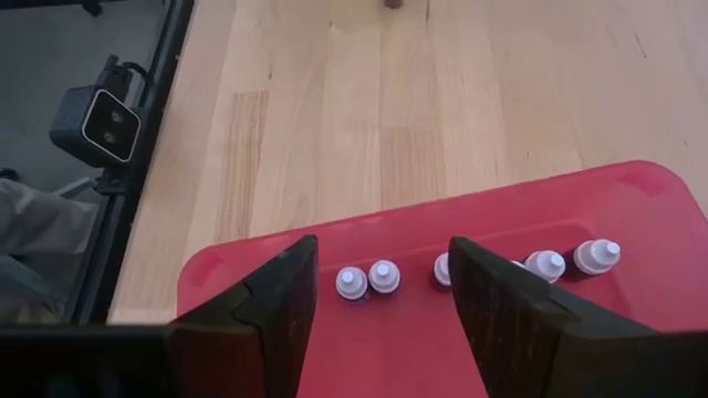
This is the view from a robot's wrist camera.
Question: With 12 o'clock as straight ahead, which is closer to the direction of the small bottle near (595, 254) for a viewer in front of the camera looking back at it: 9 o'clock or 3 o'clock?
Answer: 9 o'clock

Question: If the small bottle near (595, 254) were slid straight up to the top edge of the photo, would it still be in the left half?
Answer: no

